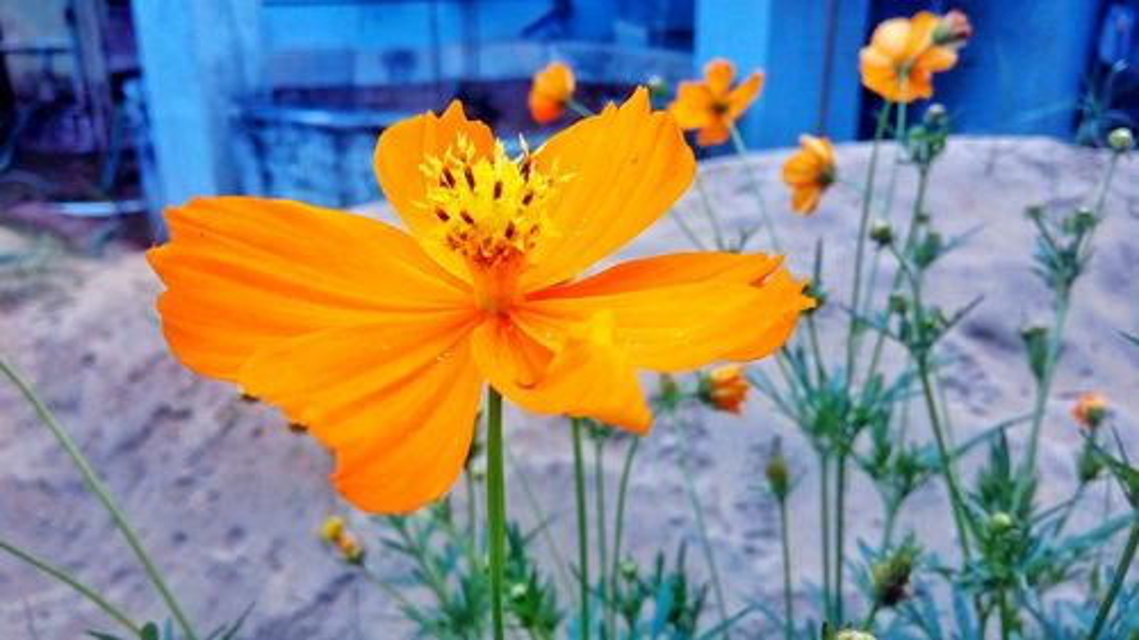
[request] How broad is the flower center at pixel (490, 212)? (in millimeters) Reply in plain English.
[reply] Width-wise, the flower center at pixel (490, 212) comes in at 14 mm.
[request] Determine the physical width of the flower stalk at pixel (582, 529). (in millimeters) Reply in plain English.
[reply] Side to side, the width of the flower stalk at pixel (582, 529) is about 2 mm.
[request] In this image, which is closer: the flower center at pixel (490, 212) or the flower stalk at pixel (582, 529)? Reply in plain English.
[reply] In this photo, of the flower center at pixel (490, 212) and the flower stalk at pixel (582, 529), the one closer to the camera is the flower center.
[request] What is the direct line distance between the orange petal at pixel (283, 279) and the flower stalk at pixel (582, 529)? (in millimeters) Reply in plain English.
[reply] The 3D distance between the orange petal at pixel (283, 279) and the flower stalk at pixel (582, 529) comes to 105 mm.
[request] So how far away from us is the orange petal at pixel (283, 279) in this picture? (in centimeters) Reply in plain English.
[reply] The z-distance from the camera to the orange petal at pixel (283, 279) is 16 cm.
